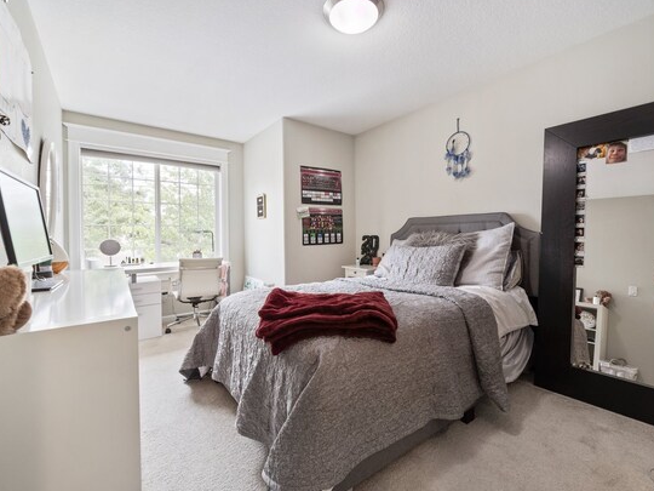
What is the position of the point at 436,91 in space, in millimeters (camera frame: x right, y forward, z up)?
(1080, 2908, 1504)

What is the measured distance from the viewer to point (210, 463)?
1534mm

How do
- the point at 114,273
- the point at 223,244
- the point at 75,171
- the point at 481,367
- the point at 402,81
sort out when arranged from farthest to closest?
the point at 223,244 → the point at 75,171 → the point at 402,81 → the point at 114,273 → the point at 481,367

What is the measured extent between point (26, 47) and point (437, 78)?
9.40ft

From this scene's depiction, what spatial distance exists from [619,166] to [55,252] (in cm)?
375

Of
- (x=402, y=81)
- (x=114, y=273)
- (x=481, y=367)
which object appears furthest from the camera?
(x=402, y=81)

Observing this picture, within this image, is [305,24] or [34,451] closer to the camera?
[34,451]

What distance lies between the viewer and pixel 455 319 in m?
1.69

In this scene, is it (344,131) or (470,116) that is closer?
(470,116)

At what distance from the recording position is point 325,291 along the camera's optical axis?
7.38 feet

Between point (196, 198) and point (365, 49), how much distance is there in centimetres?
322

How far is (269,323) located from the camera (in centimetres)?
144

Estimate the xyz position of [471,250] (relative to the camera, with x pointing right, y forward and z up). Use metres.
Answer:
(1.23, 2.50, -0.04)

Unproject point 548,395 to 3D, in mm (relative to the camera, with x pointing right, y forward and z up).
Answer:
(1565, 2063, -1059)

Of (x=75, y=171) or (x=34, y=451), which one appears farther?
(x=75, y=171)

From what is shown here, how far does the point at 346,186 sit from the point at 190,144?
221cm

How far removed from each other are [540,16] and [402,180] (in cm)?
187

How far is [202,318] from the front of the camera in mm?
4115

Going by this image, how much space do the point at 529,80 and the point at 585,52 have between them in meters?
0.37

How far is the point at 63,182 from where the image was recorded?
3.50 meters

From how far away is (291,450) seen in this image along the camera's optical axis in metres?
1.12

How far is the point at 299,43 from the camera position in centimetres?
221

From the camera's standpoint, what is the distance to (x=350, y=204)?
421 cm
